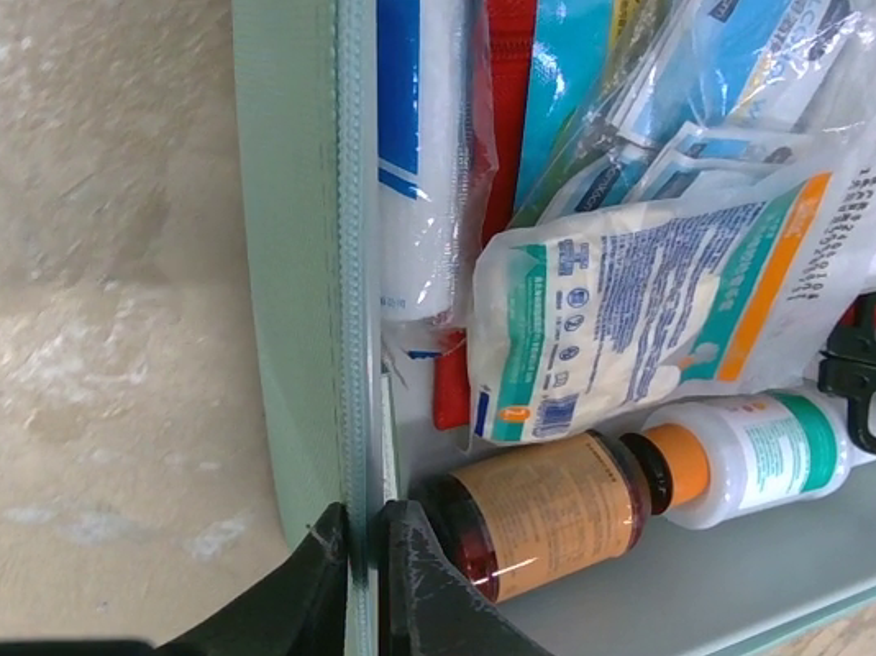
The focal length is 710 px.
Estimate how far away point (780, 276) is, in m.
0.201
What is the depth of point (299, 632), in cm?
8.2
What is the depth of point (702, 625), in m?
0.217
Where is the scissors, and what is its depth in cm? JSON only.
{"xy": [862, 366], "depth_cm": 25.3}
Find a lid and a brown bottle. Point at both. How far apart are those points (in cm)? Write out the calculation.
Lid: pixel (678, 443), depth ≈ 23.3 cm
Brown bottle: pixel (542, 509), depth ≈ 20.9 cm
Offset in the image plane ≈ 5.3 cm
Depth offset = 23.3 − 20.9 = 2.4 cm
Straight-line distance = √(offset in the image plane² + depth offset²) = √(5.3² + 2.4²) = 5.8 cm
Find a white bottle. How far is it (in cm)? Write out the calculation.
Pixel: (760, 455)
Edge pixels: (747, 398), (776, 506)
Size in the image = √((776 − 747)² + (506 − 398)²) = 112 px
Physical size ≈ 3.9 cm
Distance from the camera = focal length × physical size ÷ size in the image = 710 × 3.9 ÷ 112 = 24.7 cm
